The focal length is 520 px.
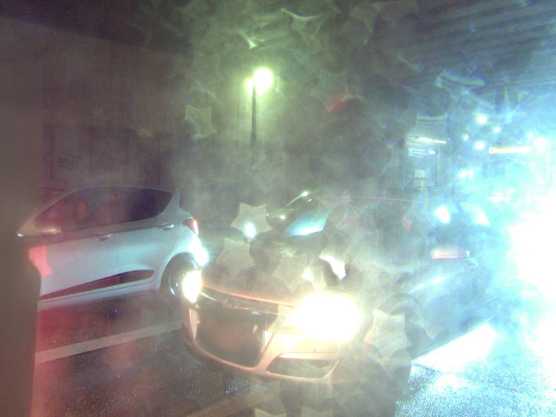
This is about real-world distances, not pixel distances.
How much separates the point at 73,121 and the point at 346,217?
8354 millimetres

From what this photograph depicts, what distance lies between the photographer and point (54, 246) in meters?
4.99

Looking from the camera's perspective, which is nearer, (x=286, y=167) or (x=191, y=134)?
(x=191, y=134)

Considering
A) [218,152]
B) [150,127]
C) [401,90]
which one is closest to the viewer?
[150,127]

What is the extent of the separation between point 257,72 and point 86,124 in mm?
6659

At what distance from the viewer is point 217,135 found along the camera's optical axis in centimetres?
1540

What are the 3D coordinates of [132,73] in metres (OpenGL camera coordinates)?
(-3.74, 3.36, -12.85)

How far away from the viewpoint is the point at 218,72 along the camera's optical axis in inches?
600

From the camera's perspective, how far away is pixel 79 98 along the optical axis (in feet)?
38.3

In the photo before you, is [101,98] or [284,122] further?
[284,122]

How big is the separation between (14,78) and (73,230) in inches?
275

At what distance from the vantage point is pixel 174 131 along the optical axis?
14.1 m

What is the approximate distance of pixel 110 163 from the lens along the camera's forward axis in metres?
12.5

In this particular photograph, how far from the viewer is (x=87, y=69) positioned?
11759mm

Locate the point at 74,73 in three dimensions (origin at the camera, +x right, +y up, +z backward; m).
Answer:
(-4.80, 3.08, -11.52)

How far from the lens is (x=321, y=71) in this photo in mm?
19195

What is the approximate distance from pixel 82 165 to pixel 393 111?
51.8 feet

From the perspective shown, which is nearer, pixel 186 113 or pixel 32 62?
pixel 32 62

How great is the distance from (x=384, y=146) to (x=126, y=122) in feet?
44.7

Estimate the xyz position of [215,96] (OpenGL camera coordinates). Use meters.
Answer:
(-1.86, 3.22, -15.24)

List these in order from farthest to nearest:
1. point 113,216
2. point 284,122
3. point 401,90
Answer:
1. point 401,90
2. point 284,122
3. point 113,216

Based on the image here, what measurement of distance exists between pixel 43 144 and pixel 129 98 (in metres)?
2.68

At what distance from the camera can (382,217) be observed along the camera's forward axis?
6.63 m
